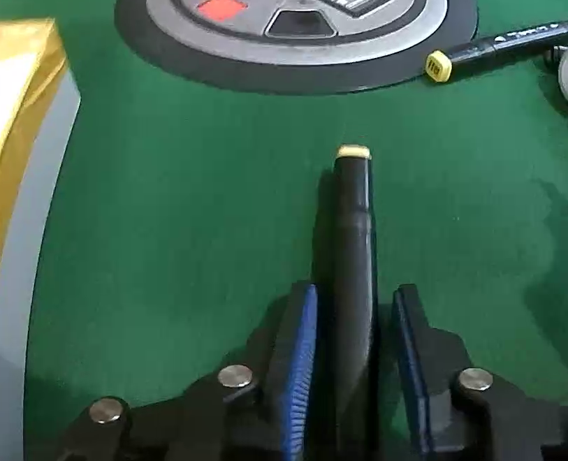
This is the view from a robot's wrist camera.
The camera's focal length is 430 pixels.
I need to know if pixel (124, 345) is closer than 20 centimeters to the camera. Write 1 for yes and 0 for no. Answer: 1
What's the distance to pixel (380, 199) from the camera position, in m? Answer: 0.157
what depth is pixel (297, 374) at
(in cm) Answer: 8.6
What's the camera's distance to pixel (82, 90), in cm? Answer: 18.8
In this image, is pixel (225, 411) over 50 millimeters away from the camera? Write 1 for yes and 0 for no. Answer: 1
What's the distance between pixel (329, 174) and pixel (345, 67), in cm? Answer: 6.5
